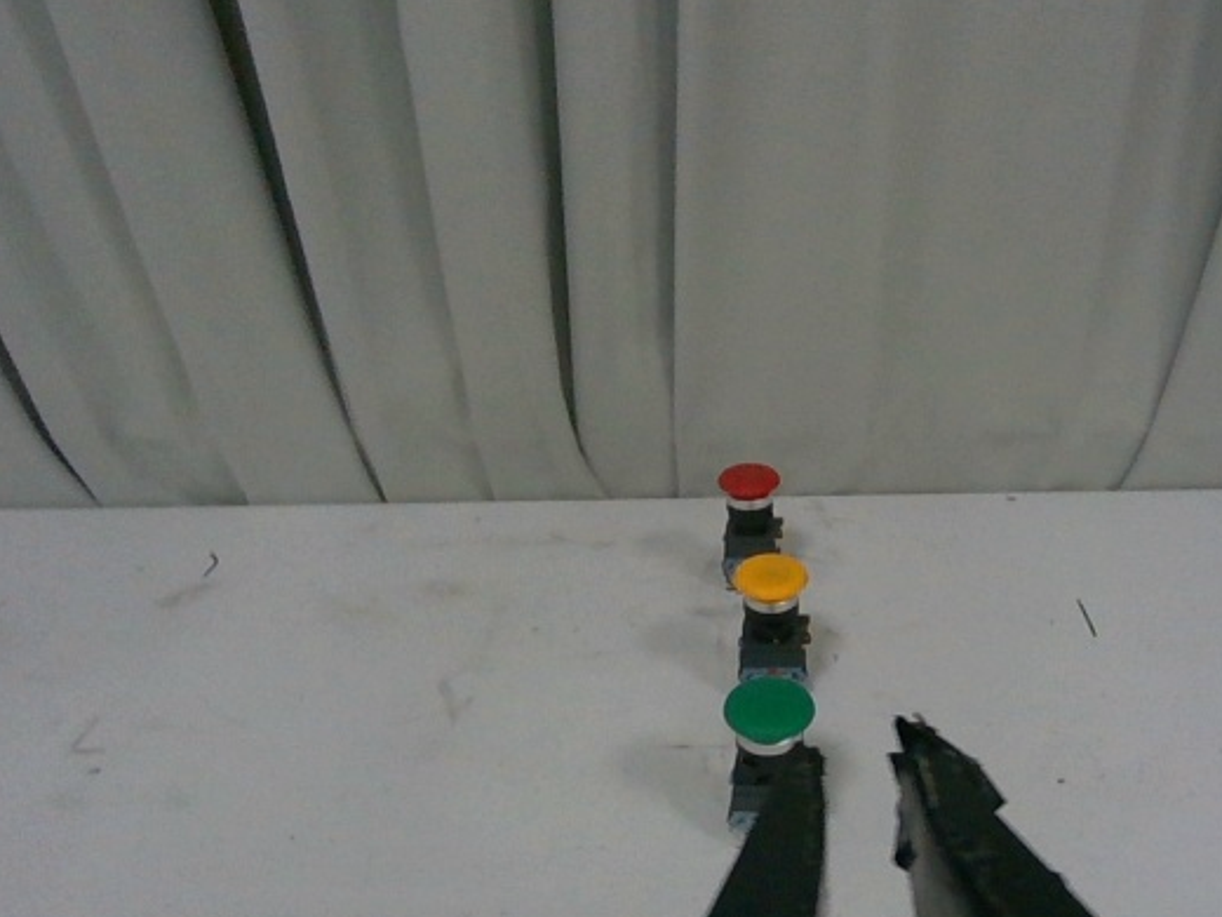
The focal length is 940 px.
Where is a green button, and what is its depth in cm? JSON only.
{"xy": [767, 732], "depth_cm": 38.6}
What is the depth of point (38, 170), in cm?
57.9
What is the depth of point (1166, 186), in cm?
56.9
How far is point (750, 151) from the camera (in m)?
0.55
